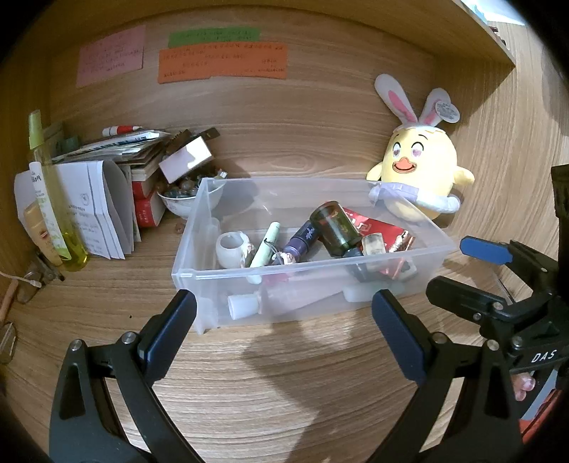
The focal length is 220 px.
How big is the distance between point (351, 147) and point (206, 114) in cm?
27.0

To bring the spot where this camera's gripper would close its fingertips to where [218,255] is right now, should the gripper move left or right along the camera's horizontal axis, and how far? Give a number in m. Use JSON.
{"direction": "left", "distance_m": 0.071}

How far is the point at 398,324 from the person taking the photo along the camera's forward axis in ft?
0.247

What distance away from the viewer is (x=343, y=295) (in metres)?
0.177

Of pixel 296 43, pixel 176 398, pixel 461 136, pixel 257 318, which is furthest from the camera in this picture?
pixel 461 136

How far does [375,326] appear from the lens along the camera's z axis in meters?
0.186

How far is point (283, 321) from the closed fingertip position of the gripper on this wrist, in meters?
0.076

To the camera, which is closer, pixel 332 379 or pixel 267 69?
pixel 332 379

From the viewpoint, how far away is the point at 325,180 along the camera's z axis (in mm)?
281

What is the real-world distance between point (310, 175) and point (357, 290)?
275 mm

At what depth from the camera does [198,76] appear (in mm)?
262

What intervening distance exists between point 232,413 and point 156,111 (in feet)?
1.316

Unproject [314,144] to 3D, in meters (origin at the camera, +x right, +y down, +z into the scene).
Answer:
(0.054, -0.154, 0.371)

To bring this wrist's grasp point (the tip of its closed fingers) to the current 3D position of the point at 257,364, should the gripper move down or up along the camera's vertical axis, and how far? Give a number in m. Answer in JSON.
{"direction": "down", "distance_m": 0.073}

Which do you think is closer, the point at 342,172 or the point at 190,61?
the point at 190,61

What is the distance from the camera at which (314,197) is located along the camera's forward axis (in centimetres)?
29.3

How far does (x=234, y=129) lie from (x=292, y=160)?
0.386 feet

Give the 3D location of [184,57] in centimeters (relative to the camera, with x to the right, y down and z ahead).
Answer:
(-15.6, -27.0, 23.6)

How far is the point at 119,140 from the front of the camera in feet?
0.672

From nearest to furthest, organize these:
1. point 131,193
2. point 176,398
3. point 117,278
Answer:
1. point 176,398
2. point 117,278
3. point 131,193

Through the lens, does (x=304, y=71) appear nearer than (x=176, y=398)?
No

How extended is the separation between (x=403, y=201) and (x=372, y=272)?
0.148 metres

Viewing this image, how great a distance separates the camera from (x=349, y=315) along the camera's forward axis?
7.78 inches

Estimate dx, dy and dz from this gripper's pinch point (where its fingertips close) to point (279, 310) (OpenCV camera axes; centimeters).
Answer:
(-0.4, 3.2, 4.3)

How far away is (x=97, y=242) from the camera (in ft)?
0.683

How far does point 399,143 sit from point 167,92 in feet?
1.298

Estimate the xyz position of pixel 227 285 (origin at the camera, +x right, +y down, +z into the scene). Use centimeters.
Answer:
(-3.8, 3.7, 13.9)
